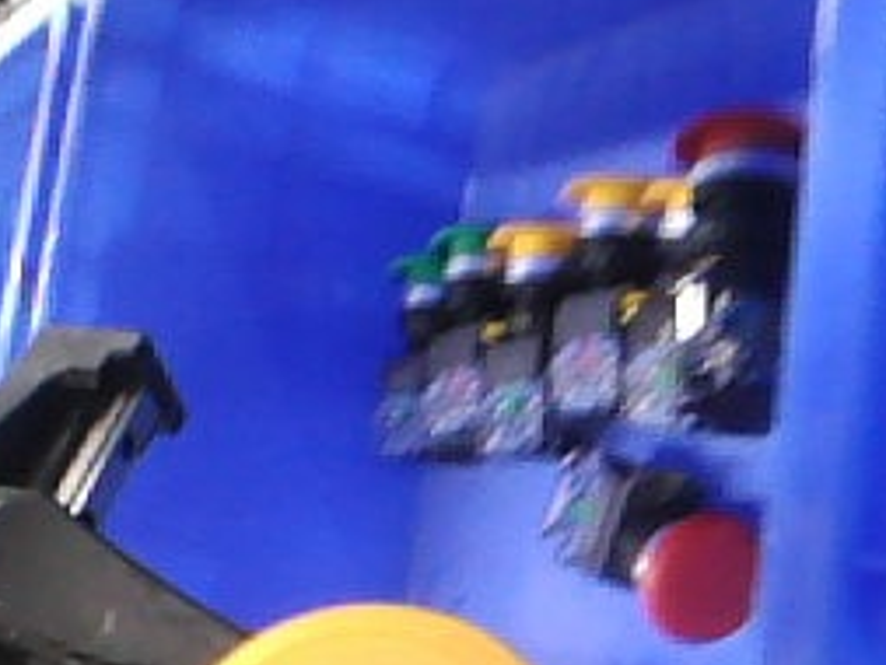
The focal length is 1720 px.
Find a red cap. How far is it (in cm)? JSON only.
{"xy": [695, 568], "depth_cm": 47.5}
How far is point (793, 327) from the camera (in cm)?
24.1
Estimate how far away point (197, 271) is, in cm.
62.7
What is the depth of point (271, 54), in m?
0.64
